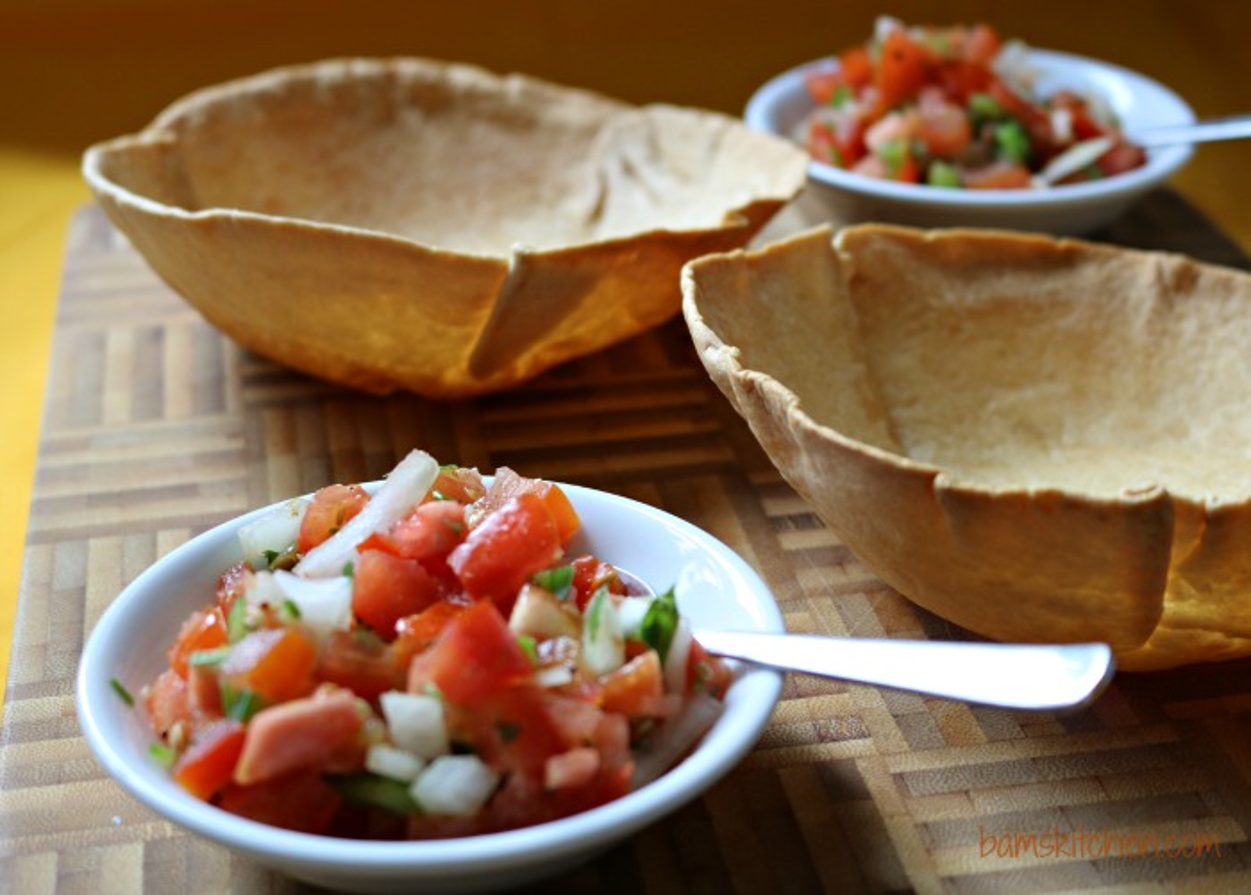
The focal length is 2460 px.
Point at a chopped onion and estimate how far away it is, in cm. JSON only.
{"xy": [374, 515], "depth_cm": 40.9}
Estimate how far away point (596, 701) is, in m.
0.38
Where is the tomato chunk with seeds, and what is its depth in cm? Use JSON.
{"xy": [506, 551], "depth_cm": 39.4}
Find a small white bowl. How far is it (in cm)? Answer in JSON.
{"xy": [990, 204], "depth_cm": 59.9}
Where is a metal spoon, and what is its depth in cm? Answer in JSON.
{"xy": [928, 665], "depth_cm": 38.5}
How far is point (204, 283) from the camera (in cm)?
51.5
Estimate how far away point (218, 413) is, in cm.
54.3
